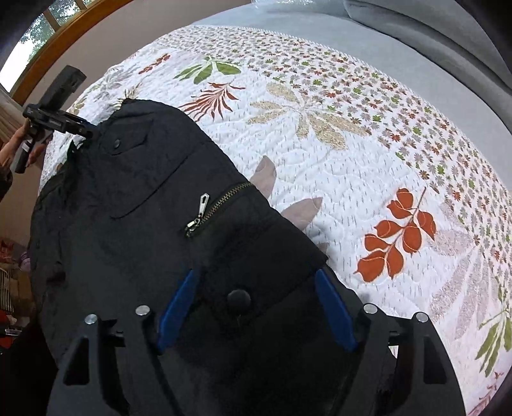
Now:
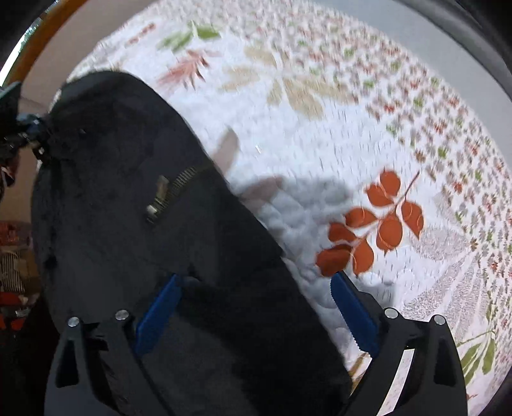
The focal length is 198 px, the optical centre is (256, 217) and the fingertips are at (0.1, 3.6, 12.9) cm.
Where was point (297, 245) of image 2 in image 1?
[340, 256]
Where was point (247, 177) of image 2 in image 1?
[287, 200]
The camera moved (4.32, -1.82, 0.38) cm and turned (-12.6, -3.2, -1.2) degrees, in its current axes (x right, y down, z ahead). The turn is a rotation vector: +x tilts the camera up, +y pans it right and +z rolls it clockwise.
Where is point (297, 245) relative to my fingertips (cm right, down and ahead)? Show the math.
Same point in image 1: (340, 256)
Lens distortion: too large to triangulate
Depth: about 13.5 cm
Right of the camera = (x - centre x) * depth / focal length = (297 - 256) * 13.5 / 198 = 2.8 cm
Down from the camera = (y - centre y) * depth / focal length = (245 - 217) * 13.5 / 198 = 1.9 cm
Offset = (right, down, depth) - fingertips = (2.8, 1.9, 13.5) - (0.1, 3.6, 12.9) = (2.7, -1.7, 0.6) cm
Between the fingers? maybe
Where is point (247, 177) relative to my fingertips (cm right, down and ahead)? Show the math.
Same point in image 1: (287, 200)
Lens distortion: small
Corrected for the turn = (287, 200) rotated by (12.6, 3.2, 1.2) degrees = (301, 155)
Disparity in x = 301 - 247 = 54 px
Pixels from centre = 301 - 256 = 45 px
Depth = (focal length * move right - pixels from centre * move ahead) / disparity = (198 * 4.32 - 45 * 0.38) / 54 = (855.36 - 17.1) / 54 = 838.26 / 54 = 15.5 cm
Right of the camera = (x - centre x) * depth / focal length = (247 - 256) * 15.5 / 198 = -0.7 cm
Down from the camera = (y - centre y) * depth / focal length = (177 - 217) * 15.5 / 198 = -3.1 cm
Offset = (right, down, depth) - fingertips = (-0.7, -3.1, 15.5) - (0.1, 3.6, 12.9) = (-0.8, -6.7, 2.6) cm
Between the fingers? no
